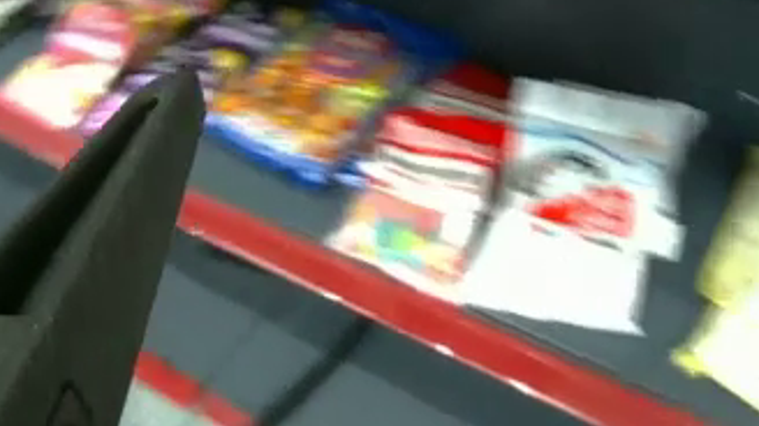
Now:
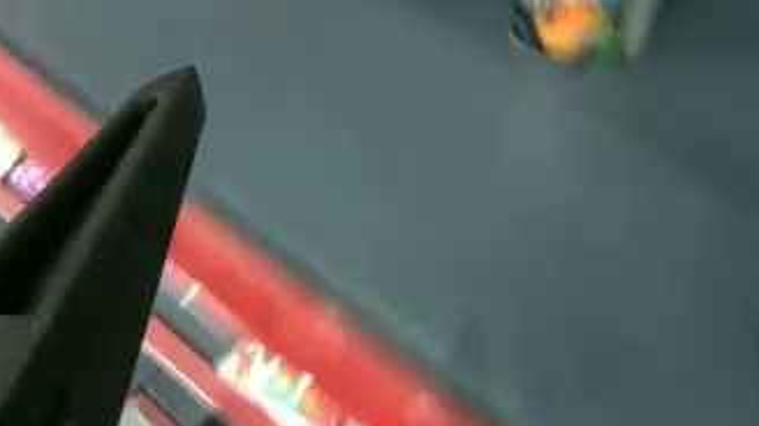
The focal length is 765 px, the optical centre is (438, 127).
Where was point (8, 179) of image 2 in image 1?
[77, 126]
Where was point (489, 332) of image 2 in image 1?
out of view
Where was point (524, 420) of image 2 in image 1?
out of view
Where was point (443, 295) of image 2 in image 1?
out of view
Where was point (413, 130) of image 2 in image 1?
out of view
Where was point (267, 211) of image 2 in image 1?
out of view
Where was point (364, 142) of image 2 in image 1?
out of view
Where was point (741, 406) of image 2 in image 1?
out of view
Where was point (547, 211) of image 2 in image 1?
out of view
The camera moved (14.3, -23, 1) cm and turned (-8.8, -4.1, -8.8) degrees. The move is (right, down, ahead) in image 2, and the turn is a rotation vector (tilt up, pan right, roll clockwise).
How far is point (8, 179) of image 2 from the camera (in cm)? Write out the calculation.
Match in image 1: (77, 126)
Lens distortion: small
With the camera's turn undone = (77, 126) rotated by (8.8, 4.1, 8.8) degrees = (149, -41)
Disparity in y = -41 - 179 = -220 px
Pixels from centre = -41 - 127 = -168 px
Depth = (focal length * move down - pixels from centre * move ahead) / disparity = (765 * (-23) - (-168) * 1) / (-220) = (-17595 - (-168)) / (-220) = -17427 / (-220) = 79.2 cm
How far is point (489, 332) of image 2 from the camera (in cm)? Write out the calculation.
Match in image 1: out of view, so can't triangulate
Depth by eye ~ 27.6 cm
